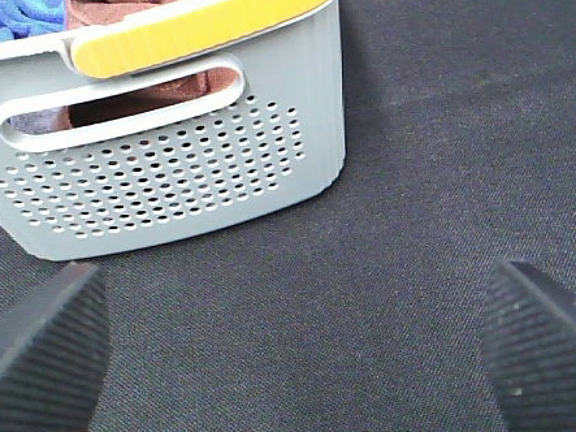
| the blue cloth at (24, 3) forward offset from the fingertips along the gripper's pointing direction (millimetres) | 388 |
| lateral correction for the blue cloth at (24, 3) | left |
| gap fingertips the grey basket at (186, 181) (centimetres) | 26 |
